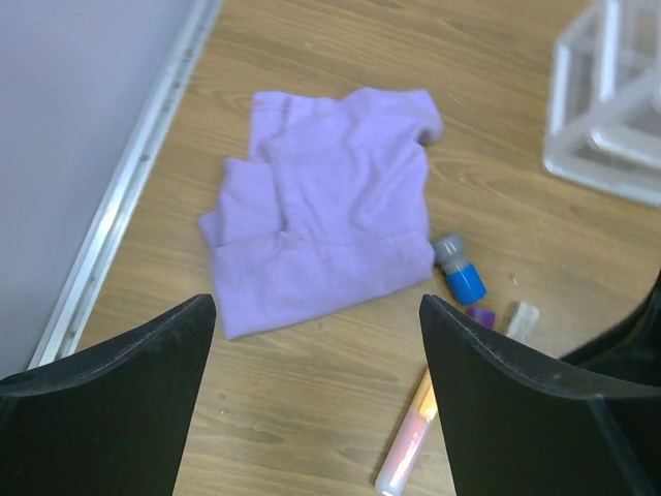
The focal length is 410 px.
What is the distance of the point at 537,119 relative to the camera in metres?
0.434

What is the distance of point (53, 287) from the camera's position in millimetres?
360

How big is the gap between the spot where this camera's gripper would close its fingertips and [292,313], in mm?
199

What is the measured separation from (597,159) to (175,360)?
41.9cm

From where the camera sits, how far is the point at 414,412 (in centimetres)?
35.2

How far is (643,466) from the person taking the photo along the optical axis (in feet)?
0.159

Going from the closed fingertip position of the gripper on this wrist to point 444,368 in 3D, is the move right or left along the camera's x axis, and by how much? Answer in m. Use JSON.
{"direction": "right", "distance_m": 0.040}

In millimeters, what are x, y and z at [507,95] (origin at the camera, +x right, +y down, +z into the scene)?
(189, -170, 434)

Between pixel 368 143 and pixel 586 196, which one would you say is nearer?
pixel 368 143

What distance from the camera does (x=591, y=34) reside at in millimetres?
406

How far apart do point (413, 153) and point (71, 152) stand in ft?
0.952

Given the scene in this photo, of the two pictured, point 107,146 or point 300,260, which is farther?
point 107,146

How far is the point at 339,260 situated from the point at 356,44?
237mm

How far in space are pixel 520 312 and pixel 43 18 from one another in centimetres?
44.2

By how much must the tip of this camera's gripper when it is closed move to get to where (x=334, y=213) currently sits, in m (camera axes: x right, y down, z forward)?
(0.007, -0.053, 0.203)

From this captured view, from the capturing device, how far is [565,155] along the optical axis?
400mm

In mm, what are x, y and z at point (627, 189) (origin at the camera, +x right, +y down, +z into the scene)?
(309, -67, 420)

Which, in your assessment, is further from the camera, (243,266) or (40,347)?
(40,347)

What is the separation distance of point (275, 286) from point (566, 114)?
13.68 inches

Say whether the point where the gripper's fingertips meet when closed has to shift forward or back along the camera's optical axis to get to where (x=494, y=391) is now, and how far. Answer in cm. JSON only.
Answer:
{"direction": "back", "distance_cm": 6.5}

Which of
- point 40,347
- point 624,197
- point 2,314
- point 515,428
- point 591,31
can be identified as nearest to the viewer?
point 515,428

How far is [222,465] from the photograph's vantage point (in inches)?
13.26

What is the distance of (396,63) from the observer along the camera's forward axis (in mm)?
422

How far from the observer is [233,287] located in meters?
0.328

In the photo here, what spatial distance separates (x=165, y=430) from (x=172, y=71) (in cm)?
39.4

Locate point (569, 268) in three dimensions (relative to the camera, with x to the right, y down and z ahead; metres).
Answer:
(0.242, 0.015, 0.410)

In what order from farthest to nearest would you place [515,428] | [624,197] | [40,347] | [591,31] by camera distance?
[624,197] → [591,31] → [40,347] → [515,428]
